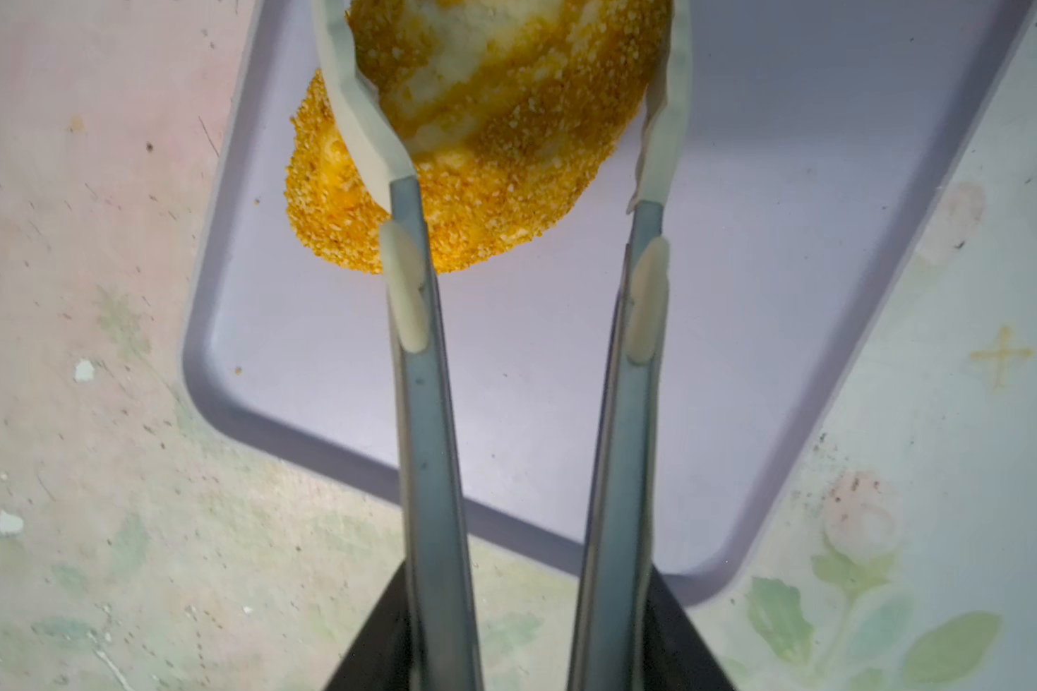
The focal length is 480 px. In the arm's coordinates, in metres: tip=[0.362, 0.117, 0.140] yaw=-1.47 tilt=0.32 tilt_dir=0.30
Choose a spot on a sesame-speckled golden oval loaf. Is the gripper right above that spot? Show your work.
Sesame-speckled golden oval loaf: pixel (510, 10)
Where the gripper would land: (531, 382)
Gap right in the image ~ -0.004 m
Gap up in the image ~ 0.118 m
Image right, in the arm's axes = (cos(yaw), sin(yaw)) = (cos(-1.47), sin(-1.47)) = (0.101, -0.995)
Image up, in the arm's axes = (-sin(yaw), cos(yaw)) = (0.995, 0.101)
Move = gap right * image right + gap up * image up = -0.004 * (0.101, -0.995) + 0.118 * (0.995, 0.101) = (0.117, 0.016) m
Goal = tip + move = (0.362, 0.117) + (0.117, 0.016) = (0.479, 0.133) m
Distance to move = sqrt(0.117**2 + 0.016**2) = 0.118 m
Lined up (within 0.02 m)? 0.118 >= 0.02, so no
